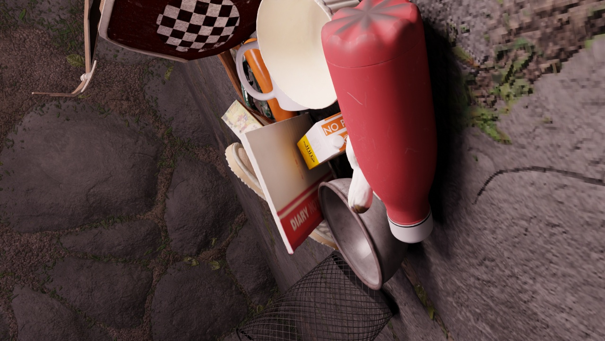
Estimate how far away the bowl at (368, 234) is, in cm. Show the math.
Opposite edges: (321, 182), (382, 286)
True size ~ 14.9 cm
Size in pixels = sqrt((382 - 321)**2 + (286 - 182)**2) = 121 px
Focal length ~ 430 px
Distance = focal length * true size / size in pixels = 430 * 14.9 / 121 = 53.0 cm
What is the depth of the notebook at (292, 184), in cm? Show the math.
Opposite edges: (242, 133), (293, 253)
True size ~ 17.6 cm
Size in pixels = sqrt((293 - 242)**2 + (253 - 133)**2) = 130 px
Distance = focal length * true size / size in pixels = 430 * 17.6 / 130 = 58.2 cm
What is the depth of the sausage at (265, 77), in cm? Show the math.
Opposite edges: (246, 40), (289, 118)
True size ~ 14.9 cm
Size in pixels = sqrt((289 - 246)**2 + (118 - 40)**2) = 89 px
Distance = focal length * true size / size in pixels = 430 * 14.9 / 89 = 72.0 cm
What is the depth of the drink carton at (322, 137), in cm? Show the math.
Opposite edges: (299, 151), (346, 128)
True size ~ 6.4 cm
Size in pixels = sqrt((346 - 299)**2 + (151 - 128)**2) = 52 px
Distance = focal length * true size / size in pixels = 430 * 6.4 / 52 = 52.9 cm
